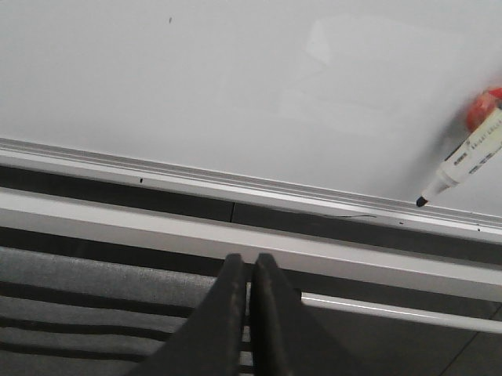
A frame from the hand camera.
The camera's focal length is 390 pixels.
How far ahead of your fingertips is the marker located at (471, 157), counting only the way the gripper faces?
~8.5 cm

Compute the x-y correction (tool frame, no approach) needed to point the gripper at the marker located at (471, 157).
11.0 cm to the right, 1.1 cm up

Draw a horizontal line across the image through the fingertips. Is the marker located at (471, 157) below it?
no

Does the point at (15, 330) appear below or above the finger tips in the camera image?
below

